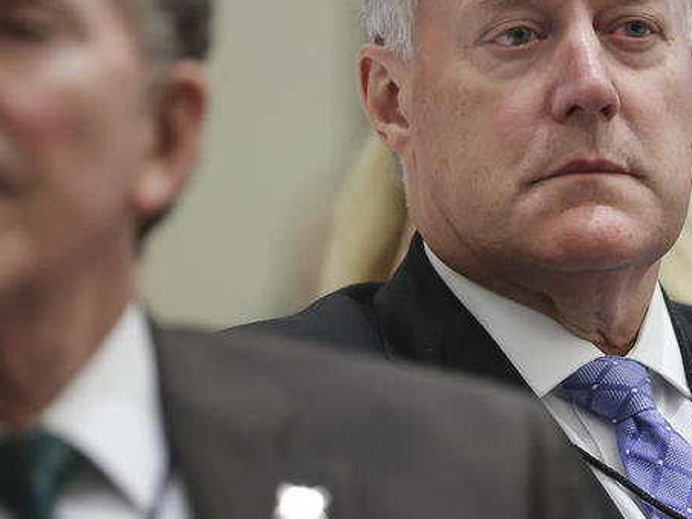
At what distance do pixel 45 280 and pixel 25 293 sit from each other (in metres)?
0.02

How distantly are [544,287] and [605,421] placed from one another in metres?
0.15

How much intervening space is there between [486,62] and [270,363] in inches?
40.7

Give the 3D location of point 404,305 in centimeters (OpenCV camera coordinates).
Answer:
(6, 4, 384)

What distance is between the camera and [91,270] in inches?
102

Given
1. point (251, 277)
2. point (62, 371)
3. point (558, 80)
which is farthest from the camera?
point (251, 277)

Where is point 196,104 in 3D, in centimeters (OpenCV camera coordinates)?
(-10, -11, 274)

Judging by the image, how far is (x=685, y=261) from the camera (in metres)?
4.91

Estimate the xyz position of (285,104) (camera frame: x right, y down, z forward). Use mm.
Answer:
(-149, -380, 9721)

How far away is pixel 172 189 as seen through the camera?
2729mm

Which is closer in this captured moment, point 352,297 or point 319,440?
point 319,440

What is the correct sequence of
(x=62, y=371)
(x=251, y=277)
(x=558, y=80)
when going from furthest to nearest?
(x=251, y=277) → (x=558, y=80) → (x=62, y=371)

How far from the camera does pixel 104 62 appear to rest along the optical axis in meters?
2.52

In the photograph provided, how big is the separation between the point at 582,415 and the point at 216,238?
19.0 feet

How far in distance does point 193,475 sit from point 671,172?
128 centimetres

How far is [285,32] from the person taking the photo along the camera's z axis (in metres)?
9.75

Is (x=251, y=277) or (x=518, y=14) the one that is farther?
(x=251, y=277)

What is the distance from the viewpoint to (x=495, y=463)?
272 centimetres

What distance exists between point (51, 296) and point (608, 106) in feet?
4.21

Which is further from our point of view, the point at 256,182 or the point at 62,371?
the point at 256,182

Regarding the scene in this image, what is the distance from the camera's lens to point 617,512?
11.6ft

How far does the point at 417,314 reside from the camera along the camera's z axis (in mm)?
3810

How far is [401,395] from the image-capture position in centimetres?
278
